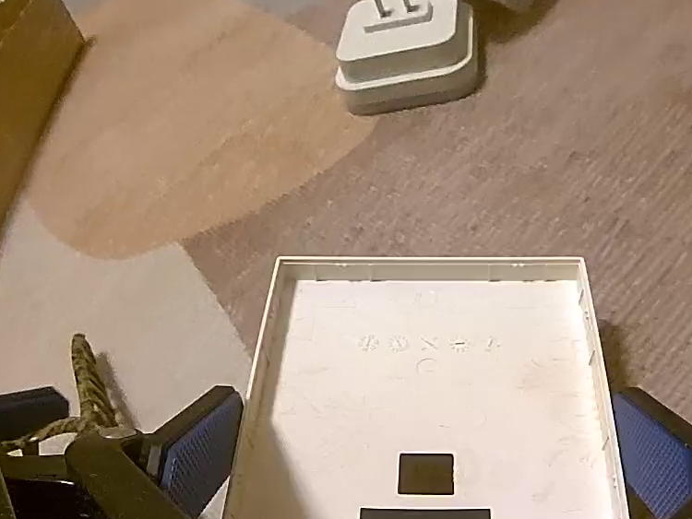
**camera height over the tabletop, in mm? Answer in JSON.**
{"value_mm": 179}

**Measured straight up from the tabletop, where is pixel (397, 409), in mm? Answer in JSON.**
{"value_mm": 53}

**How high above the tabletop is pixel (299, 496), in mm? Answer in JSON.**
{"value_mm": 59}

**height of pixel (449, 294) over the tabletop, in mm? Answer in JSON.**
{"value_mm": 48}

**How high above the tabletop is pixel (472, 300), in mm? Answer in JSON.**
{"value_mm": 47}

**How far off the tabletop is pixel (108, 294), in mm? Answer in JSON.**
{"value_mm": 0}

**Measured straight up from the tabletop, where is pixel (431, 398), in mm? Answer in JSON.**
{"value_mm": 51}

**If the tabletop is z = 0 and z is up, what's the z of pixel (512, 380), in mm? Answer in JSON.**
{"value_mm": 47}

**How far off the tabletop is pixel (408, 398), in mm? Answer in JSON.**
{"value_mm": 52}

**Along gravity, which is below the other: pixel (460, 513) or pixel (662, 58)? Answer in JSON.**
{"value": "pixel (662, 58)"}

